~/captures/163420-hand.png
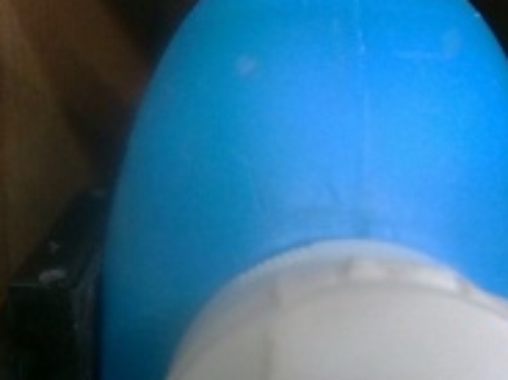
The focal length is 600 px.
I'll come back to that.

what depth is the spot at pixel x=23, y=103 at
8.6 cm
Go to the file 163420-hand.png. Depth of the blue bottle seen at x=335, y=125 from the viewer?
7.2 cm
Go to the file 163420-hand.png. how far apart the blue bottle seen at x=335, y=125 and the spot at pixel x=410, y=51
1.5 cm
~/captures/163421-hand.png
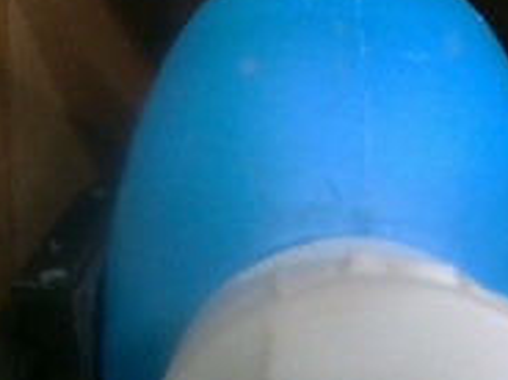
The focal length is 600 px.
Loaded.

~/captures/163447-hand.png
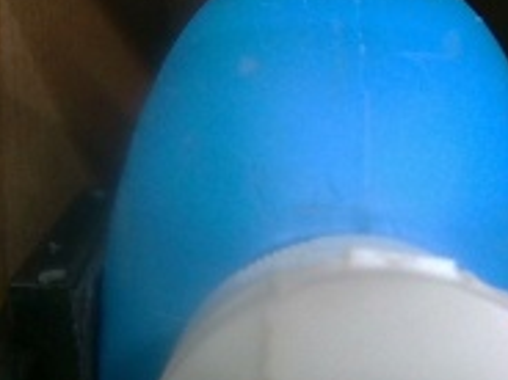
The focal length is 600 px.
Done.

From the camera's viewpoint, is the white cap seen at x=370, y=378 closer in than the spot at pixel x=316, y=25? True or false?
true
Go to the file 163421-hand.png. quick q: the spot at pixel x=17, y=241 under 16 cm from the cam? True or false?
true
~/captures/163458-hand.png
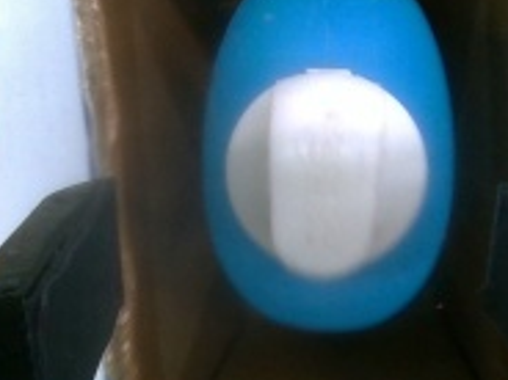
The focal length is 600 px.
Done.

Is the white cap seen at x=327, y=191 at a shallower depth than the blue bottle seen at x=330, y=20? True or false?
true
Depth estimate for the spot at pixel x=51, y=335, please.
7.2 cm
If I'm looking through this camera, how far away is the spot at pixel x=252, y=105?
10.4 cm
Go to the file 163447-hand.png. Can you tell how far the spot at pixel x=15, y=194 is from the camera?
8.6 cm
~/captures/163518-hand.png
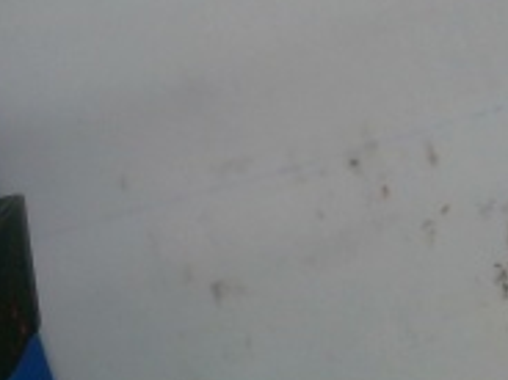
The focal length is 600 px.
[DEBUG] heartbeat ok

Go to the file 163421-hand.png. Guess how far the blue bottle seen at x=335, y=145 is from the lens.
7.2 cm
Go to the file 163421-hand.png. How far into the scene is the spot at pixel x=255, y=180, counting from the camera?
7.2 cm
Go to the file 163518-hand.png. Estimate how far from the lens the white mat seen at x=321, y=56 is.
24.3 cm
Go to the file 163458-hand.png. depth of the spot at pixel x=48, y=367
7.1 cm
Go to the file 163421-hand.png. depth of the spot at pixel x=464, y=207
7.4 cm
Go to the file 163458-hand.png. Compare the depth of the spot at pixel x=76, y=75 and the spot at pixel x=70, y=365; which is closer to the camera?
the spot at pixel x=70, y=365
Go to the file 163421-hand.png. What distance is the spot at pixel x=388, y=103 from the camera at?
7.4 cm
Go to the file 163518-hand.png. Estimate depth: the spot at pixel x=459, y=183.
24.6 cm
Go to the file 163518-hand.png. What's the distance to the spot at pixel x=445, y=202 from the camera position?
24.7 cm
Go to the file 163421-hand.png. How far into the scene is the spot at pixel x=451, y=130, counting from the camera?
7.5 cm
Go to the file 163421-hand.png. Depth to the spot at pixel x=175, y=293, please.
7.3 cm
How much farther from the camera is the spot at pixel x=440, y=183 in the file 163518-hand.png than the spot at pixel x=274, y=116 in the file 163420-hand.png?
17.3 cm
